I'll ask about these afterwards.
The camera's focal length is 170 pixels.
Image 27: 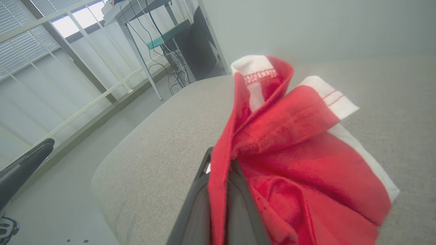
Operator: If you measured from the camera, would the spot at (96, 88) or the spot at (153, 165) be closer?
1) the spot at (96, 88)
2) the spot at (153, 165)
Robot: 2) the spot at (153, 165)
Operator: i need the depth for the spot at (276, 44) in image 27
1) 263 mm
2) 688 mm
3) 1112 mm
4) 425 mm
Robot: 2) 688 mm
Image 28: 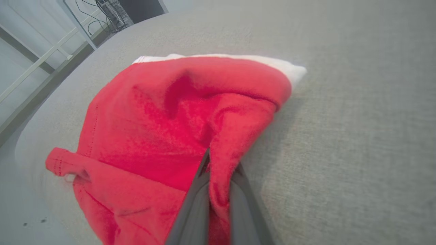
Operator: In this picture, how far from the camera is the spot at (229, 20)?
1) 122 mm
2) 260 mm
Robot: 2) 260 mm
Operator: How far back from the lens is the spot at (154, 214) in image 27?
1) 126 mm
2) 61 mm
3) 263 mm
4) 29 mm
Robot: 3) 263 mm
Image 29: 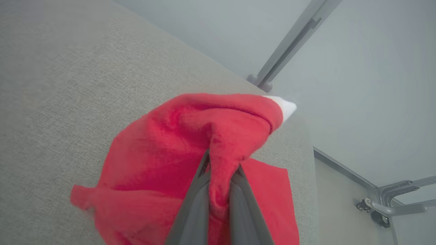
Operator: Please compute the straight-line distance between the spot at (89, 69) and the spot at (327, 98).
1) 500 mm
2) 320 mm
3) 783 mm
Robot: 3) 783 mm
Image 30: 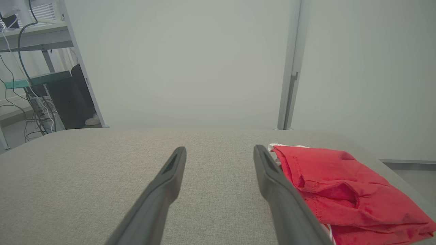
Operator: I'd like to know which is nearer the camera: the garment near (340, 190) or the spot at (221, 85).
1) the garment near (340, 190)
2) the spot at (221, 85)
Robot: 1) the garment near (340, 190)
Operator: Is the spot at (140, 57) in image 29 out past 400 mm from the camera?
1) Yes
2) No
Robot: 2) No
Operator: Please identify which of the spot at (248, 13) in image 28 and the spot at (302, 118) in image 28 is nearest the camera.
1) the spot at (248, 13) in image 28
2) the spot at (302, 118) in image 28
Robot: 2) the spot at (302, 118) in image 28
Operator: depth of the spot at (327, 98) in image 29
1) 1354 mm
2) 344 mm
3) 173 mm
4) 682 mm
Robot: 4) 682 mm
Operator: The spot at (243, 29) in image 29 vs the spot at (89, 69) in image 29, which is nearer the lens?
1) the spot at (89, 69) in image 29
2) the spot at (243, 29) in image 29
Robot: 1) the spot at (89, 69) in image 29
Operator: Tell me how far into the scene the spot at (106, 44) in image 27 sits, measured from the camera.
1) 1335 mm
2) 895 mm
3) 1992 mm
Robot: 3) 1992 mm
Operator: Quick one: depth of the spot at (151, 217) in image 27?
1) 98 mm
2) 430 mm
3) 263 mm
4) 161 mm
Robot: 3) 263 mm
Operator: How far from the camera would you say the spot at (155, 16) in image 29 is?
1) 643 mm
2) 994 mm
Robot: 1) 643 mm
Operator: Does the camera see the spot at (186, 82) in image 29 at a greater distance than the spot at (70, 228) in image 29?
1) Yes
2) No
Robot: 1) Yes
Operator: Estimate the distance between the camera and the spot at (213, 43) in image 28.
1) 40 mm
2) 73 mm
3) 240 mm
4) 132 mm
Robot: 3) 240 mm
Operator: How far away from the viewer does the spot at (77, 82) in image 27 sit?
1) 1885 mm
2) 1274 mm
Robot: 1) 1885 mm
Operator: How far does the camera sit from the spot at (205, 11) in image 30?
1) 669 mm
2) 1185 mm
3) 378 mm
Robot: 1) 669 mm
